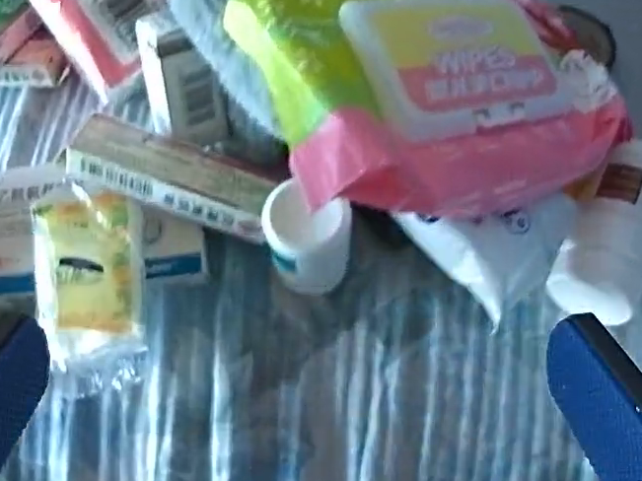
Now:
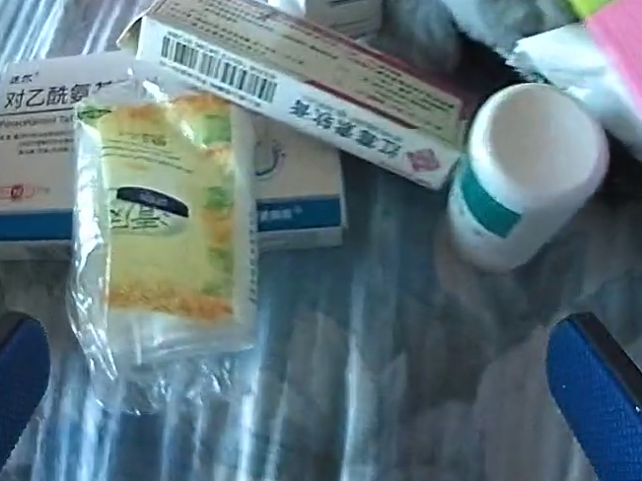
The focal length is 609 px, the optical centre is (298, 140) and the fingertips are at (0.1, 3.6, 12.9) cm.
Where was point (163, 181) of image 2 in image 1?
[86, 251]
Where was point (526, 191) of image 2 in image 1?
[292, 246]
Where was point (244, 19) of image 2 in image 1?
[131, 142]
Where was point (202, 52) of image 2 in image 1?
[105, 168]
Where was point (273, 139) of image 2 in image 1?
[157, 218]
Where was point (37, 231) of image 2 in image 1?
[12, 287]
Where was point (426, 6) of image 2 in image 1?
[249, 124]
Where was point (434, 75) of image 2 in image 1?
[261, 166]
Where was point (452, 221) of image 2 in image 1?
[274, 264]
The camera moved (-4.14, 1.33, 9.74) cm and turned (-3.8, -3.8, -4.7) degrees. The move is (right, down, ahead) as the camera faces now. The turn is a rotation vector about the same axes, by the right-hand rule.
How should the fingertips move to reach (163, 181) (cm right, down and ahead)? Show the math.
Match in image 1: (86, 251)
Lens distortion: too large to triangulate
Estimated depth ≈ 16.1 cm
Right of the camera = (x - centre x) · depth / focal length = (163 - 298) · 16.1 / 609 = -3.6 cm
Down from the camera = (y - centre y) · depth / focal length = (181 - 140) · 16.1 / 609 = 1.1 cm
From the fingertips = (right, down, depth) - fingertips = (-3.6, 1.1, 16.1) - (0.1, 3.6, 12.9) = (-3.7, -2.5, 3.2) cm
Is that point where the fingertips would close? no
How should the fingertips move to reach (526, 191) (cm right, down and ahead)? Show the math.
Match in image 1: (292, 246)
Lens distortion: small
Corrected for the turn = (292, 246) rotated by (3.8, 3.8, 4.7) degrees = (325, 206)
Shift in x = 325 - 526 = -201 px
Pixels from centre = 325 - 298 = 27 px
Depth = (focal length · move right - pixels from centre · move ahead) / shift = (609 · (-4.14) - 27 · 9.74) / (-201) = (-2521.26 - 262.98) / (-201) = -2784.24 / (-201) = 13.9 cm
Right of the camera ≈ 5.4 cm
Down from the camera ≈ 1.2 cm
From the fingertips = (right, down, depth) - fingertips = (5.4, 1.2, 13.9) - (0.1, 3.6, 12.9) = (5.3, -2.4, 1.0) cm
Is that point where the fingertips would close? no
